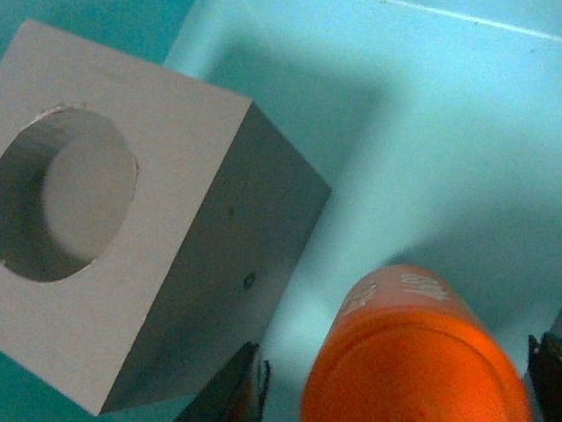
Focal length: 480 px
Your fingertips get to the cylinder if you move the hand 0.007 m right, 0.002 m down and 0.014 m back.
